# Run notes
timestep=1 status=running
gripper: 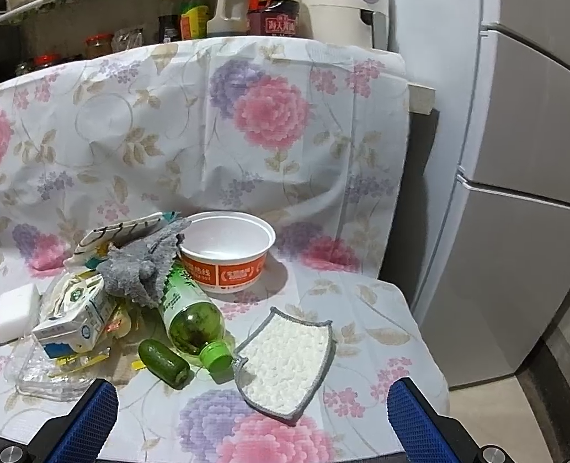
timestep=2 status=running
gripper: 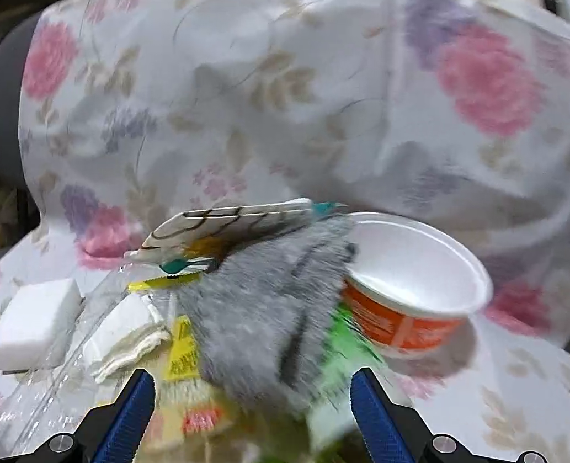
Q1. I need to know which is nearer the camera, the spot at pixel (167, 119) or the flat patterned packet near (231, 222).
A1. flat patterned packet near (231, 222)

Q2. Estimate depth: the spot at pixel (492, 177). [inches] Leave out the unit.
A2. 11.0

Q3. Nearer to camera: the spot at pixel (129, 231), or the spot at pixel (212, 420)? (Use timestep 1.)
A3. spot at pixel (212, 420)

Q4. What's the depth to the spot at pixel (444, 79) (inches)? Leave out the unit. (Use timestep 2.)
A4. 10.6

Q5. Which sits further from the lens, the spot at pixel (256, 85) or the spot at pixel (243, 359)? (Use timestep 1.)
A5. spot at pixel (256, 85)

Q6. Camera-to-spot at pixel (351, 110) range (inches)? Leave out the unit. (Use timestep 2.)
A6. 11.4

